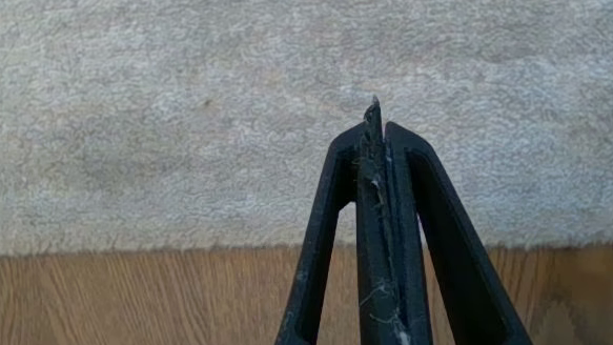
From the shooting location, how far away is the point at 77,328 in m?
0.558

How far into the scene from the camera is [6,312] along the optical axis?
0.559 meters

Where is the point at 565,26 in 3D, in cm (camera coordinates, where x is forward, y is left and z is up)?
(43.7, -16.6, 9.3)

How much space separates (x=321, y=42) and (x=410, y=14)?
6.1cm

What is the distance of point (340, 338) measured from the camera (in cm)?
54.1

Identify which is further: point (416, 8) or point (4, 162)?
point (4, 162)

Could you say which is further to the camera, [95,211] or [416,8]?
[95,211]

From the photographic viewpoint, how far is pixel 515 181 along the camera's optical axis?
1.537 feet

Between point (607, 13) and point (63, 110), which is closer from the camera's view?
point (607, 13)

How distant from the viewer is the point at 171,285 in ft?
1.759

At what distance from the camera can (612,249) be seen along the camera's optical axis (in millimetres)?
504

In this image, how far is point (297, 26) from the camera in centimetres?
45.2

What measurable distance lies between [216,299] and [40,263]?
0.460 feet

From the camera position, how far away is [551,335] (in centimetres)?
53.1

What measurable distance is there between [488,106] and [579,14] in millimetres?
81

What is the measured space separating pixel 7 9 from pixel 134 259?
0.656 ft

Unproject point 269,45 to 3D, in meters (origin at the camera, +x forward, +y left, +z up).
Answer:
(0.457, 0.024, 0.084)

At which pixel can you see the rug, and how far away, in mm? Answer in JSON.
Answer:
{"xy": [172, 4], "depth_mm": 452}
